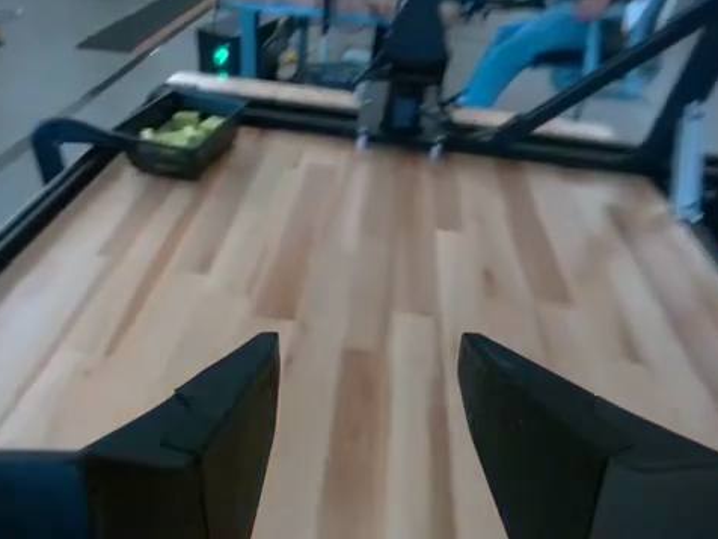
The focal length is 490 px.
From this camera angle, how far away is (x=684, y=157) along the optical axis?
66.8cm

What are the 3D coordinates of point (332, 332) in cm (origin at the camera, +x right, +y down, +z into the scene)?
(-2.4, 5.5, 42.6)

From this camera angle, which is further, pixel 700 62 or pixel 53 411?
pixel 700 62

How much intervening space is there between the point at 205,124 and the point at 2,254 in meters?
0.30

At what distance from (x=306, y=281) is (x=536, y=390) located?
0.40 m

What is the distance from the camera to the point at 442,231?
0.56 m

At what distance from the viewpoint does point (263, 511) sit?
30.5 centimetres

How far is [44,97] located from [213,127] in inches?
106.26

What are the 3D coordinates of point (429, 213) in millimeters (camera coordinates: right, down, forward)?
(83, -67, 590)

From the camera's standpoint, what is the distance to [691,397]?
416 mm

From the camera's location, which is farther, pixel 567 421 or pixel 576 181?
pixel 576 181

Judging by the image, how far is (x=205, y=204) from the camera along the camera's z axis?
0.55m

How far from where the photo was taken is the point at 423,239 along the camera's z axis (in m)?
0.55

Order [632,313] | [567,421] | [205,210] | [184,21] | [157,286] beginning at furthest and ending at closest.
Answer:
[184,21], [205,210], [632,313], [157,286], [567,421]

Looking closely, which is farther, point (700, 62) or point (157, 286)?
point (700, 62)

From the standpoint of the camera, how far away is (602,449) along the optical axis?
0.207ft

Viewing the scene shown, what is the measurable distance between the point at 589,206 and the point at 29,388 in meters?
0.64

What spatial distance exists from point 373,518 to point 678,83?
662mm

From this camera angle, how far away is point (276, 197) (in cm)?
58.1

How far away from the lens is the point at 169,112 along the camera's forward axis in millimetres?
666

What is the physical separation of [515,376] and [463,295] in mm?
404

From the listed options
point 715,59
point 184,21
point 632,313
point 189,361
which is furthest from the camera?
point 184,21

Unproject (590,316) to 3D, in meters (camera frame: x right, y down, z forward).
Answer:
(0.222, 0.045, 0.480)
